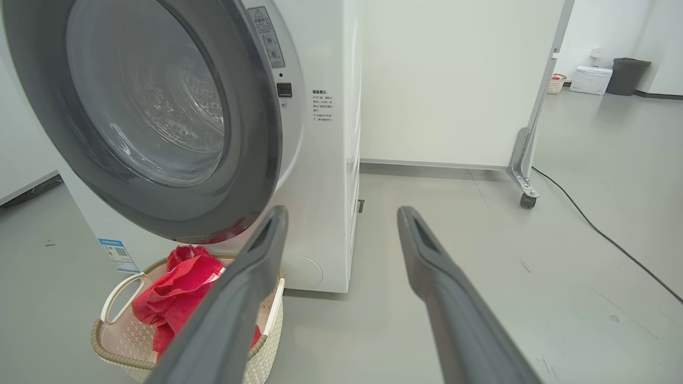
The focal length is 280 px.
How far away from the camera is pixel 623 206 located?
90.6 cm

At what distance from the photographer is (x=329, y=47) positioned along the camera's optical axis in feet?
1.226

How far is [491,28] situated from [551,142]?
0.883 meters

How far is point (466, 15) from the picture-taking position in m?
0.839

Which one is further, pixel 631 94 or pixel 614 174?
pixel 631 94

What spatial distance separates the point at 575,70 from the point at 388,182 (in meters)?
2.829

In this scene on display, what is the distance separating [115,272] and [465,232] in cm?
96.1

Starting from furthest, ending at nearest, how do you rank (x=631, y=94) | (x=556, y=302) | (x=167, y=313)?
(x=631, y=94) → (x=556, y=302) → (x=167, y=313)

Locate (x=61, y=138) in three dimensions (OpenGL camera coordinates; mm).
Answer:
(-470, 91, -440)

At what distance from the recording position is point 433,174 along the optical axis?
1142mm

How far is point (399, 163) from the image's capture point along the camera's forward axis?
1073 millimetres

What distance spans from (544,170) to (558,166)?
94 millimetres

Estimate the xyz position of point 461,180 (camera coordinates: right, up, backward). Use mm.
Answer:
(461, 44, -1092)

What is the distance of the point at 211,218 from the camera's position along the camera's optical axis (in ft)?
1.513

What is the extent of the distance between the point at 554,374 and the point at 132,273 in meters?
0.905

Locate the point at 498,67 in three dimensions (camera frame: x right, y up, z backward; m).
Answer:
(0.480, 0.383, -0.885)

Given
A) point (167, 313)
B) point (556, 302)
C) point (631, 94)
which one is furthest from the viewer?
point (631, 94)

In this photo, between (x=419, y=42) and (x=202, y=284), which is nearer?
(x=202, y=284)

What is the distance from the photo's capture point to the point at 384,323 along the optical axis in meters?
0.558

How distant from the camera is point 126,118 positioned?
47.6 cm

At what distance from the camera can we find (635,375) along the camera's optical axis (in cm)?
44.4

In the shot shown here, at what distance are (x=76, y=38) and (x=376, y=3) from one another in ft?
2.482

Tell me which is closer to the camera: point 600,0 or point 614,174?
point 614,174
